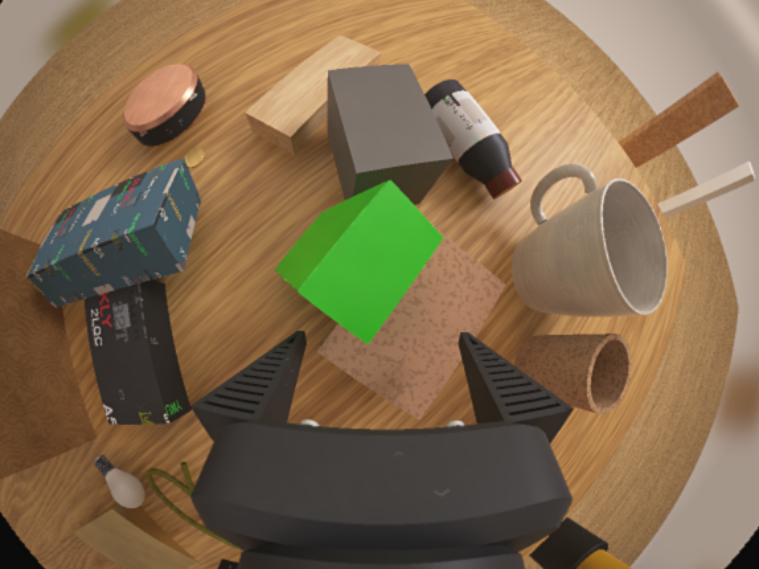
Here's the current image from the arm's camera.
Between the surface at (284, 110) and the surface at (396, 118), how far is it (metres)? About 0.099 m
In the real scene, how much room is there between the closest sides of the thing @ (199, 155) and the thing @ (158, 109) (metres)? About 0.023 m
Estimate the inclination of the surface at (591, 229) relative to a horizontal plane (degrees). About 90 degrees
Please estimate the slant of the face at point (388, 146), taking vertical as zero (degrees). About 90 degrees
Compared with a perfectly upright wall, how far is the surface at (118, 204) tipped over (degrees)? About 60 degrees
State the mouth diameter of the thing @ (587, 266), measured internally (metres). About 0.086 m
